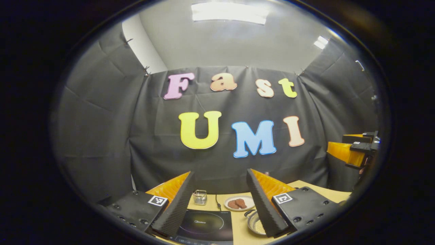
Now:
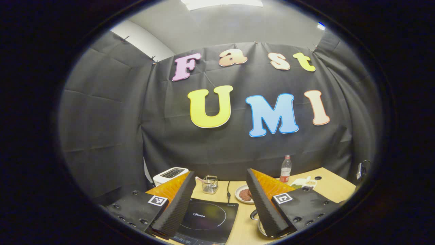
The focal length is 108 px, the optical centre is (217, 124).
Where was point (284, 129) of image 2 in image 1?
[264, 150]
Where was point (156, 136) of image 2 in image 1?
[145, 151]
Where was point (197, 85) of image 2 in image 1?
[188, 107]
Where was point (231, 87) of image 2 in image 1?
[220, 113]
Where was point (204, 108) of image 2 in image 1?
[193, 130]
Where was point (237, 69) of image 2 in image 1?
[226, 95]
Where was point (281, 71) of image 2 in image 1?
[265, 98]
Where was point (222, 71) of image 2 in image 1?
[212, 96]
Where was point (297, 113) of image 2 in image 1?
[276, 137]
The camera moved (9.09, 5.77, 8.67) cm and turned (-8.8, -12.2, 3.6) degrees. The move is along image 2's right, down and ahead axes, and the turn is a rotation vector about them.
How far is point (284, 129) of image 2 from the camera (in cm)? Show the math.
Same point in image 1: (264, 150)
Lens distortion: too large to triangulate
Depth by eye ≈ 62.0 cm
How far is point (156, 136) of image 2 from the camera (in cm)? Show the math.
Same point in image 1: (145, 151)
Lens distortion: too large to triangulate
Depth by eye ≈ 81.3 cm
